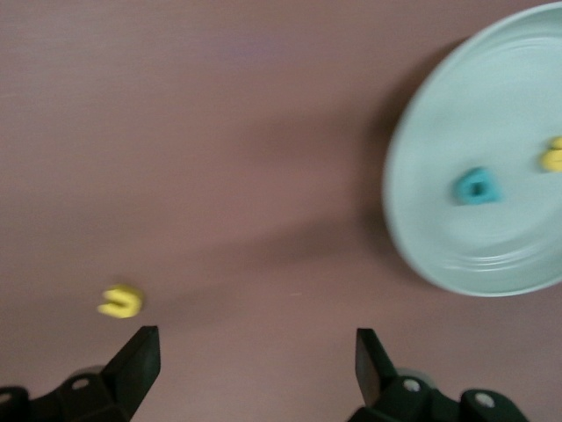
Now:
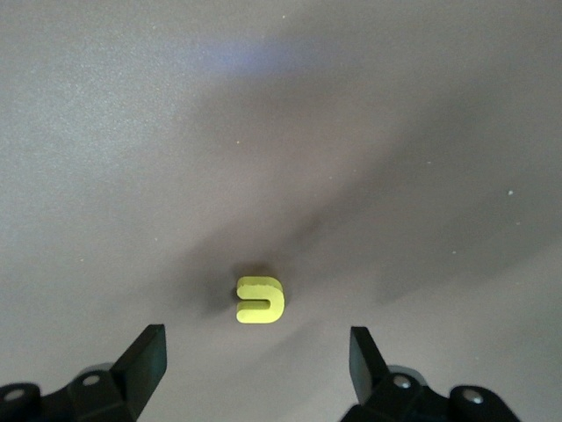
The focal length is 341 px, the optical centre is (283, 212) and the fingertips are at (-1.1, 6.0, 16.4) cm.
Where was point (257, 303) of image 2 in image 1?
[118, 304]
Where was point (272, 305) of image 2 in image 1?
[129, 307]
